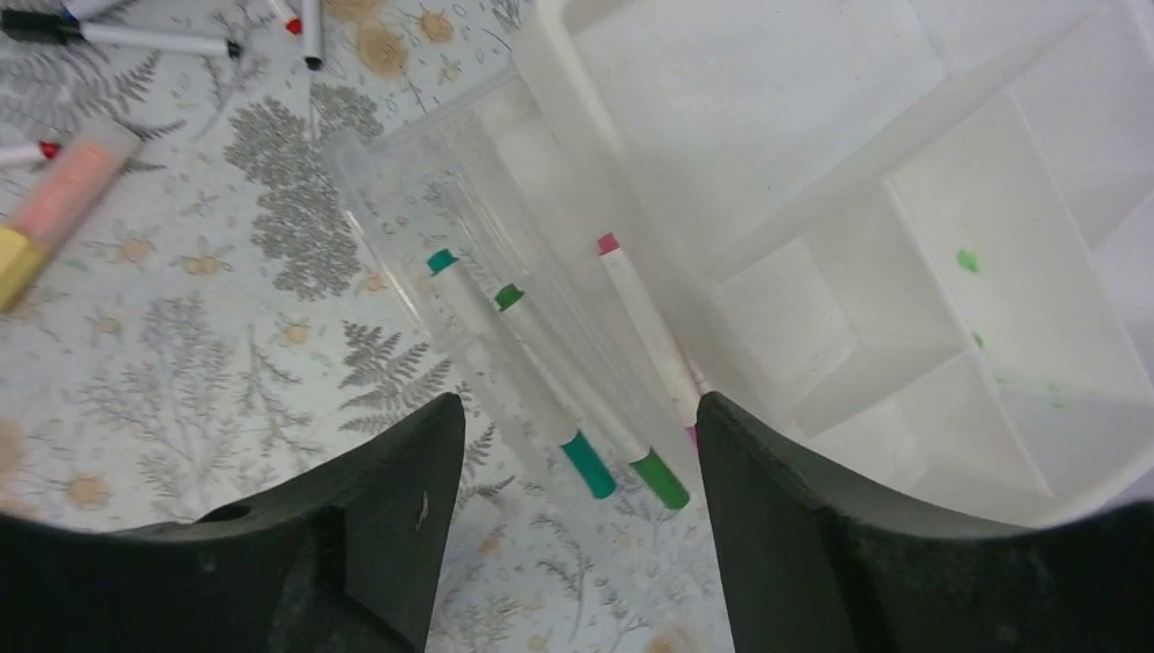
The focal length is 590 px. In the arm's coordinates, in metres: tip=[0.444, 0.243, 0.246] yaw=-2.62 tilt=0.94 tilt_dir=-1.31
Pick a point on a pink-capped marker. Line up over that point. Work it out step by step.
Pink-capped marker: at (37, 150)
Going straight down, the gripper lands at: (506, 382)
Error right in the picture ≈ -0.218 m
Error up in the picture ≈ 0.118 m
Picture right, in the arm's axes = (cos(yaw), sin(yaw)) = (cos(-2.62), sin(-2.62)) = (-0.867, -0.498)
Picture up, in the arm's axes = (-sin(yaw), cos(yaw)) = (0.498, -0.867)
Move = error right · picture right + error up · picture up = -0.218 · (-0.867, -0.498) + 0.118 · (0.498, -0.867) = (0.248, 0.006) m
New position = tip + move = (0.444, 0.243) + (0.248, 0.006) = (0.692, 0.249) m
Length of the move = √(0.248² + 0.006²) = 0.248 m
Lined up already (within 0.02 m)? 0.248 ≥ 0.02, so no
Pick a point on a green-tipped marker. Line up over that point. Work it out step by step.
Green-tipped marker: at (519, 309)
Going straight down, the gripper lands at: (506, 382)
Error right in the picture ≈ 0.004 m
Error up in the picture ≈ 0.029 m
Picture right, in the arm's axes = (cos(yaw), sin(yaw)) = (cos(-2.62), sin(-2.62)) = (-0.867, -0.498)
Picture up, in the arm's axes = (-sin(yaw), cos(yaw)) = (0.498, -0.867)
Move = error right · picture right + error up · picture up = 0.004 · (-0.867, -0.498) + 0.029 · (0.498, -0.867) = (0.011, -0.027) m
New position = tip + move = (0.444, 0.243) + (0.011, -0.027) = (0.455, 0.216) m
Length of the move = √(0.011² + (-0.027)²) = 0.029 m
Lined up already (within 0.02 m)? 0.029 ≥ 0.02, so no
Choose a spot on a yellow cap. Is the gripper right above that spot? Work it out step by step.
Yellow cap: at (22, 259)
Going straight down, the gripper lands at: (506, 382)
Error right in the picture ≈ -0.221 m
Error up in the picture ≈ 0.061 m
Picture right, in the arm's axes = (cos(yaw), sin(yaw)) = (cos(-2.62), sin(-2.62)) = (-0.867, -0.498)
Picture up, in the arm's axes = (-sin(yaw), cos(yaw)) = (0.498, -0.867)
Move = error right · picture right + error up · picture up = -0.221 · (-0.867, -0.498) + 0.061 · (0.498, -0.867) = (0.222, 0.057) m
New position = tip + move = (0.444, 0.243) + (0.222, 0.057) = (0.666, 0.300) m
Length of the move = √(0.222² + 0.057²) = 0.229 m
Lined up (within 0.02 m)? 0.229 ≥ 0.02, so no
